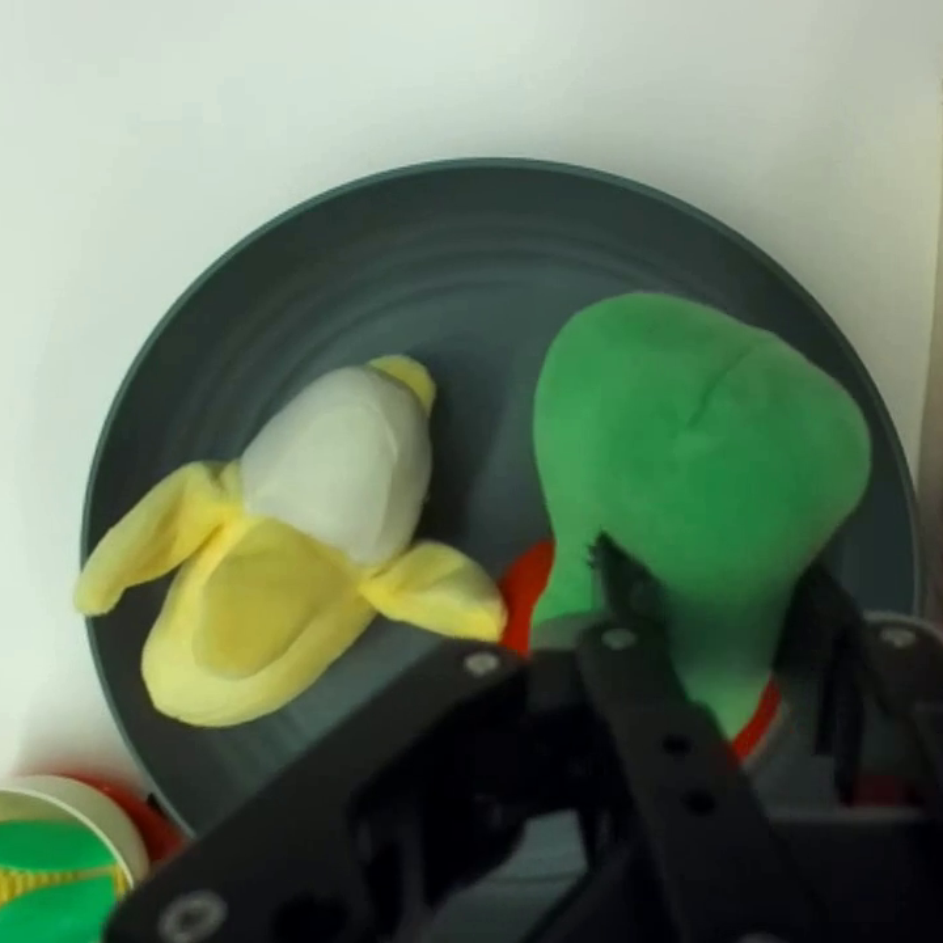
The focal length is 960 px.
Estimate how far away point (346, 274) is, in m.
0.297
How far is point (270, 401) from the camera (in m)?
0.311
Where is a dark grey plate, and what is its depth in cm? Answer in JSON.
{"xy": [465, 241], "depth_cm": 29.3}
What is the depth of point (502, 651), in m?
0.123
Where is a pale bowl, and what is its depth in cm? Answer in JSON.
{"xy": [25, 795], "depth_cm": 31.1}
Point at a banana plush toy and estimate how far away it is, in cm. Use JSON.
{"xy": [290, 550], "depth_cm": 25.6}
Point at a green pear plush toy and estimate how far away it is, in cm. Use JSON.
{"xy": [701, 434], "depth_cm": 14.6}
